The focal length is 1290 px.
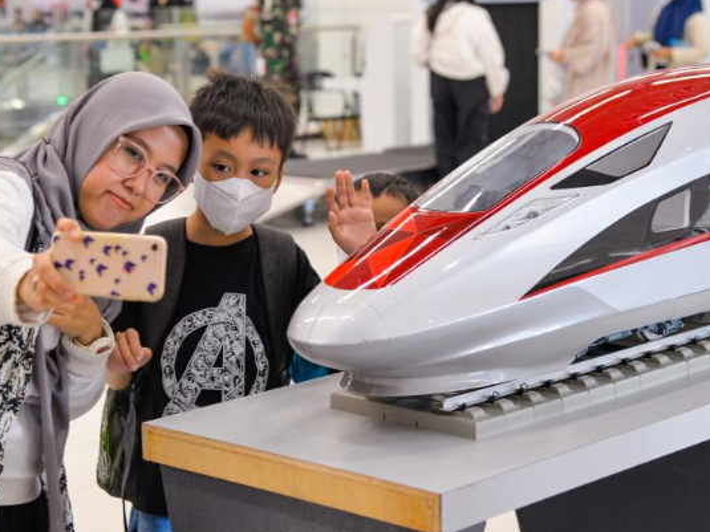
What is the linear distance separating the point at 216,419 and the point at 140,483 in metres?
0.41

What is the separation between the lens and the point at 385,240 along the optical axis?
1.96 m

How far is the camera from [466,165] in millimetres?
2125

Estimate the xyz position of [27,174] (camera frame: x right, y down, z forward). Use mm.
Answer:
(-431, -120, 1685)

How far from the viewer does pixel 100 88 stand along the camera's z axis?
177 centimetres

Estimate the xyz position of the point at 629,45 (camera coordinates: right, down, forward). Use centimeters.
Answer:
(207, -166, 977)

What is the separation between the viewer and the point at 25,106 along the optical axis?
10.9 meters

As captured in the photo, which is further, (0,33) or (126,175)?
(0,33)

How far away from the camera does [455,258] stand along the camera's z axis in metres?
1.87

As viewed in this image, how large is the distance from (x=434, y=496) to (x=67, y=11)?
52.9 ft

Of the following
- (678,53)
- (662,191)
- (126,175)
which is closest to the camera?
(126,175)

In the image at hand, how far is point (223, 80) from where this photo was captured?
7.14 feet

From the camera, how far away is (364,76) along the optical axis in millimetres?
11636

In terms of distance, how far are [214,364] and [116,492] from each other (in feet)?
1.03

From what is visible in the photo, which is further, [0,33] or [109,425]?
[0,33]

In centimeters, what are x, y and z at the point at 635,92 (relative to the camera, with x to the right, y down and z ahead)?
(48, -30, 222)

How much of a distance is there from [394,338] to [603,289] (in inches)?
14.8

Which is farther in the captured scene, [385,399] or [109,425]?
[109,425]

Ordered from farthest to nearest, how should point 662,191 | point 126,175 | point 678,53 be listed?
point 678,53, point 662,191, point 126,175

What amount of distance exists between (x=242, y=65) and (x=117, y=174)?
408 inches

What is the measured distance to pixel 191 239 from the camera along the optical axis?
7.14ft

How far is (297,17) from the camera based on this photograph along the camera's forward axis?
1007 centimetres

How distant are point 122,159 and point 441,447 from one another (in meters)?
0.57
